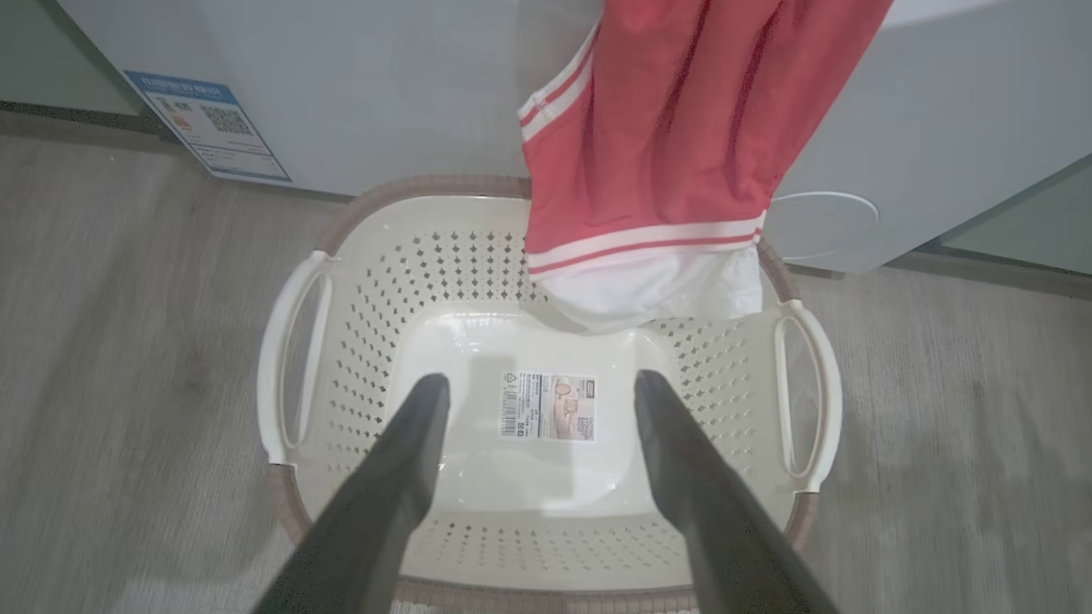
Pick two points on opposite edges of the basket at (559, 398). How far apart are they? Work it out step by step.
Actual size: about 31.9 cm
Edge pixels: (259, 374), (840, 422)
Size in the image = sqrt((840 - 259)^2 + (422 - 374)^2) = 583 px
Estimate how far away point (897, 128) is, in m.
0.277
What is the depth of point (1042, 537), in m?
0.460
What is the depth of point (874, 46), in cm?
22.8
